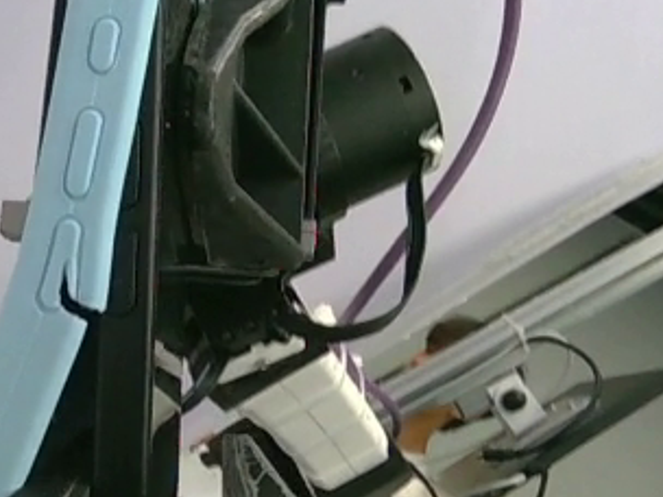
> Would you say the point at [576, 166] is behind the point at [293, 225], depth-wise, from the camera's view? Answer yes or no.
Yes
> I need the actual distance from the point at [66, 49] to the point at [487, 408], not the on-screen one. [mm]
Approximately 809mm
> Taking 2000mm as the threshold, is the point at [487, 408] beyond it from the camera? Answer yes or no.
No
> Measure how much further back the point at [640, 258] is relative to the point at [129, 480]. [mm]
Approximately 751mm
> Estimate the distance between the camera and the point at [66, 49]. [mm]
Approximately 111mm
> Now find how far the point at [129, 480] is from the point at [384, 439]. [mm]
Approximately 418mm
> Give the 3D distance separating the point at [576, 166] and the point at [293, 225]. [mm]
Approximately 782mm
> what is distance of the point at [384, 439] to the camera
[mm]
Approximately 519mm
